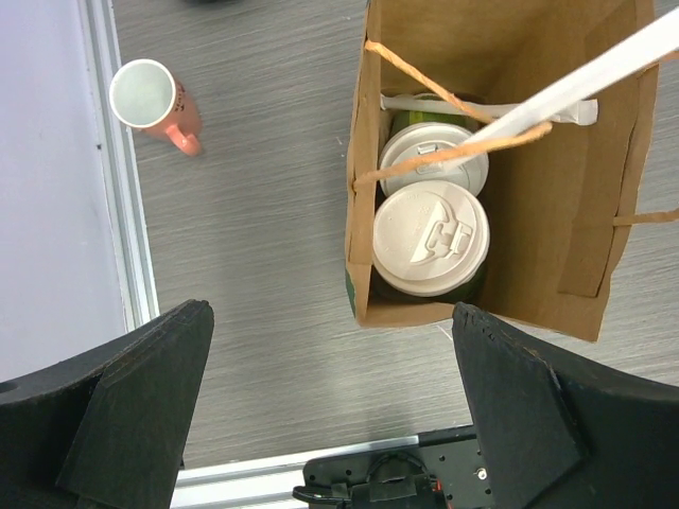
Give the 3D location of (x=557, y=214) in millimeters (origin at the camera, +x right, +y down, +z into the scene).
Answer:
(132, -26, 251)

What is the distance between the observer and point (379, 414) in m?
0.452

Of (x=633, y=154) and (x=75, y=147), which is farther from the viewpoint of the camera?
(x=75, y=147)

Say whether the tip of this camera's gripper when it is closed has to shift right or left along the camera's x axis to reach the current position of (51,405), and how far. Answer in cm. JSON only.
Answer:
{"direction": "left", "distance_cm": 4.2}

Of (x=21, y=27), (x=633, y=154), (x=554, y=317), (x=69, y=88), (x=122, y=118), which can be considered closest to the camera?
(x=633, y=154)

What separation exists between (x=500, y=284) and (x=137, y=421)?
0.286 m

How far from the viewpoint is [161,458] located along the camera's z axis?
106mm

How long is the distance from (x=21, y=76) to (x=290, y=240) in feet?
1.081

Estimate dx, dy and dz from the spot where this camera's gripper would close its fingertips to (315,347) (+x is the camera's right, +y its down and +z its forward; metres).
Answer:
(-0.024, 0.082, 0.313)

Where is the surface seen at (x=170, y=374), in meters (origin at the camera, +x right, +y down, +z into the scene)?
(-0.045, 0.032, 0.111)

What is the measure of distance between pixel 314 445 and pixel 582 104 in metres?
0.405

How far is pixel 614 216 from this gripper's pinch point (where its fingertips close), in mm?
145

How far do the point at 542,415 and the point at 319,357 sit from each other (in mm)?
390

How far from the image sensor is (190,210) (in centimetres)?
48.3

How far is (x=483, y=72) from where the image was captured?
1.170ft

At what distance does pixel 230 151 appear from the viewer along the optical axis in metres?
0.482

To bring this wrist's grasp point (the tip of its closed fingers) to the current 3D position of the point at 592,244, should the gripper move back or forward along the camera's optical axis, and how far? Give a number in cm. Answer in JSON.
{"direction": "forward", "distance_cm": 6.0}

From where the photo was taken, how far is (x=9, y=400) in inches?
2.37

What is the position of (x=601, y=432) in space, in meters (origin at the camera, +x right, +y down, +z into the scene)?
(0.042, 0.028, 0.066)

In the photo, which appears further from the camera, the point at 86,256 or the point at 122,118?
the point at 86,256

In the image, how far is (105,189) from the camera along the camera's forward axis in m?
0.530

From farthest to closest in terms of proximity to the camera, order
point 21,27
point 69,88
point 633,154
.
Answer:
point 69,88, point 21,27, point 633,154

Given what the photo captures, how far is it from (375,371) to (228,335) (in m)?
0.169

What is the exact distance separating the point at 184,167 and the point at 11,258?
7.60 inches

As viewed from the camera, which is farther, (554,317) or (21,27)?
(21,27)

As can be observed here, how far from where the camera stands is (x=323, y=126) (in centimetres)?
47.3

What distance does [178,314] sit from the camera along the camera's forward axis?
0.405 feet
